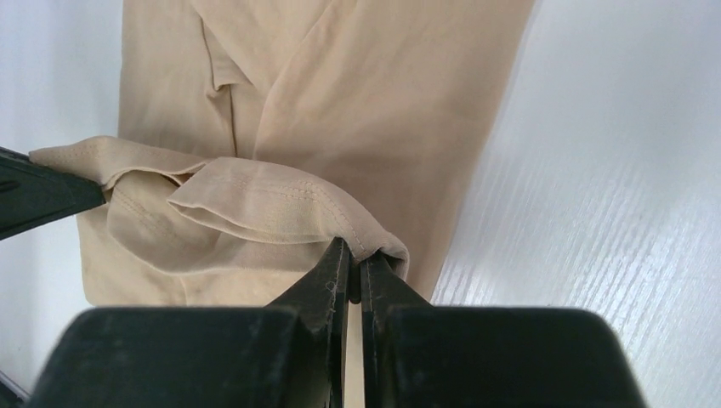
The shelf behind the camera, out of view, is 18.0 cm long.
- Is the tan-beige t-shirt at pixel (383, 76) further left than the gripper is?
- no
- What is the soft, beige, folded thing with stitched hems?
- A piece of cloth, possibly a garment
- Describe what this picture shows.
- A dark gripper pinches a fold of beige fabric that lies on a smooth white surface, while another dark gripper tip holds the fabric at the left.
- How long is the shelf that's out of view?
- 18.0 cm
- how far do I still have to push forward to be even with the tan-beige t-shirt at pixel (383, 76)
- 8.7 cm
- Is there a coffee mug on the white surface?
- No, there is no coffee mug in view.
